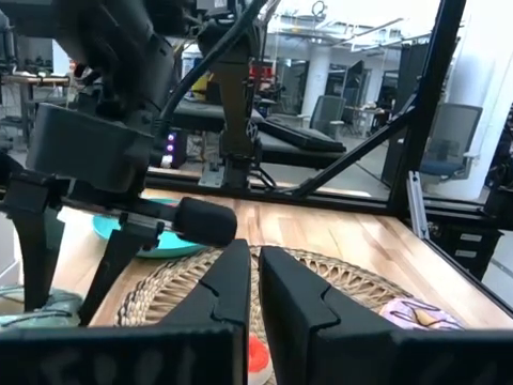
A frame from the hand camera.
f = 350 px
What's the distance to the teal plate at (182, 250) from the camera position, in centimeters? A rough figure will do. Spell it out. Forty-one centimetres.
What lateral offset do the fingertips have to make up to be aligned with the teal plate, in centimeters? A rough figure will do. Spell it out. Left: six centimetres.
